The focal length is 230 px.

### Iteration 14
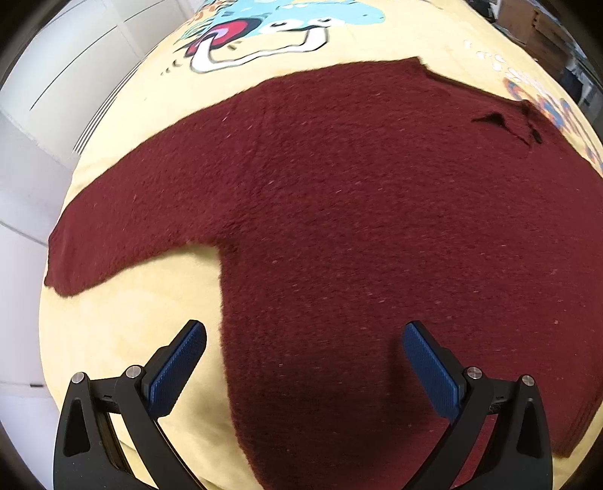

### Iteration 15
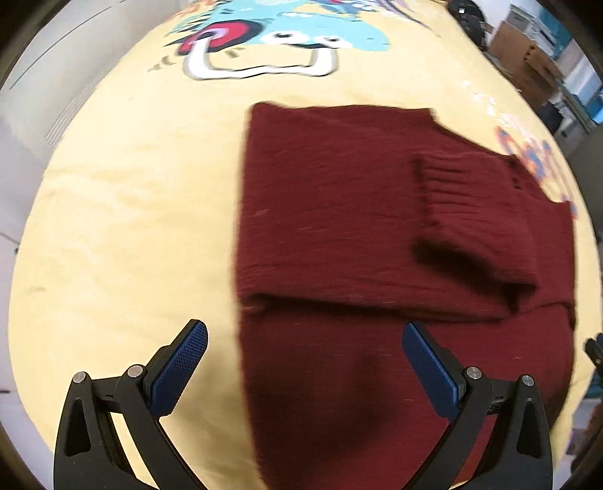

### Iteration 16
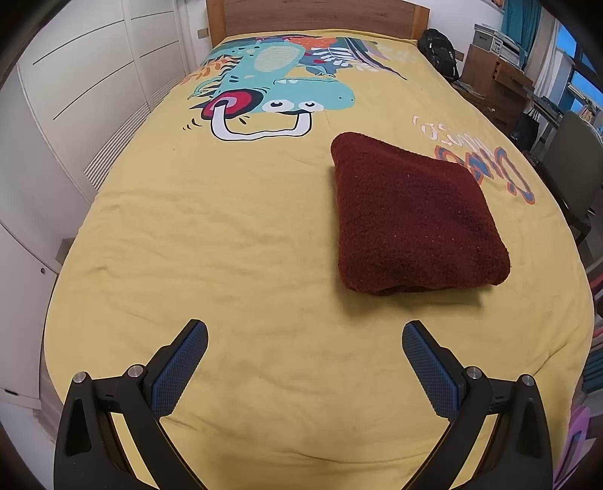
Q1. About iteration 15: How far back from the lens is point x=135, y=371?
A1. about 6.2 cm

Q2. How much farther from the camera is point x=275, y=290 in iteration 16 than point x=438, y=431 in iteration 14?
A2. 18.7 cm

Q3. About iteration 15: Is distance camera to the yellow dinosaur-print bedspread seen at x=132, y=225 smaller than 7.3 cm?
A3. no

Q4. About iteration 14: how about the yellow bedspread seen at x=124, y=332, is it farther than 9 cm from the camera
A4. yes

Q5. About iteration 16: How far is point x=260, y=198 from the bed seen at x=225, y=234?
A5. about 8.3 cm

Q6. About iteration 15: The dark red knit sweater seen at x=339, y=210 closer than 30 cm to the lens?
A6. yes

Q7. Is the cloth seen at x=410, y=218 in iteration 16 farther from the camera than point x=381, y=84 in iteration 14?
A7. yes

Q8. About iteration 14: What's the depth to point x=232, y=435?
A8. about 13.2 cm

